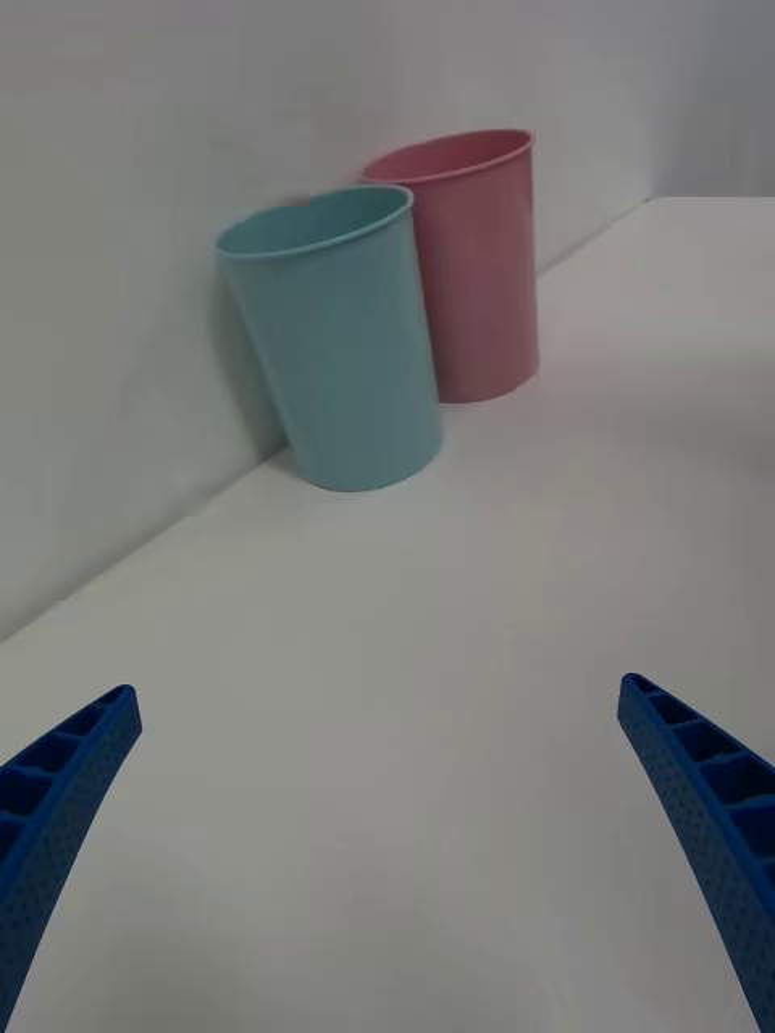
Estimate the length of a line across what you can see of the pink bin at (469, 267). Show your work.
Real size ~ 26.3 cm
Edges: (438, 138), (528, 378)
Size in pixels = sqrt((528 - 438)**2 + (378 - 138)**2) = 256 px
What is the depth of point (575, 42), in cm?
76.6
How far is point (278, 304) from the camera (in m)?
0.479
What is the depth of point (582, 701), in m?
0.381
